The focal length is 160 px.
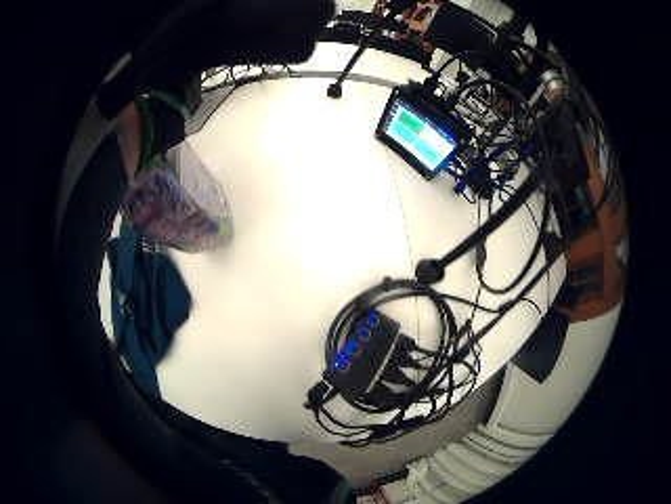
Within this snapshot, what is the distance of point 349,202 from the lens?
20.6cm

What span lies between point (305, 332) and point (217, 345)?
0.138 m

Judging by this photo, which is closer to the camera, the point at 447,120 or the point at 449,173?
the point at 447,120

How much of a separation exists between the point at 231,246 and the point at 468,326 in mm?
349

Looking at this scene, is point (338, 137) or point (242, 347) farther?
point (338, 137)

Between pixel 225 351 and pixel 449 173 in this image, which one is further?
pixel 449 173

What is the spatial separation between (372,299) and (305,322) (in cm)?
8.3

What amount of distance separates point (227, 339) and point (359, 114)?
428mm

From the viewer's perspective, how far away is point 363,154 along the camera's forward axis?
225 mm

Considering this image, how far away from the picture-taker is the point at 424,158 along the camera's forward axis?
0.191m

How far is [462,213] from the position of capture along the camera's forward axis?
0.208 m

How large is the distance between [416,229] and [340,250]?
4.11 inches

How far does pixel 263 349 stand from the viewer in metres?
0.162

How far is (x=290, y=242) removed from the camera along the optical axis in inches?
7.60

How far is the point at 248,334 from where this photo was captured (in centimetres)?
16.4

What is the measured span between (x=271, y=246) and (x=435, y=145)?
24.5 centimetres

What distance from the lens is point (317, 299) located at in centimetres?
17.7

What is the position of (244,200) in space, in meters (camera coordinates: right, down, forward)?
(-0.141, -0.062, 0.205)

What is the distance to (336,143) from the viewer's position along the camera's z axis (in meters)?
0.229

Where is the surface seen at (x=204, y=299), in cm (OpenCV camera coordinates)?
(-19.7, 8.2, 17.4)

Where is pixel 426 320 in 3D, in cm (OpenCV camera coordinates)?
(11.6, 10.5, 18.4)
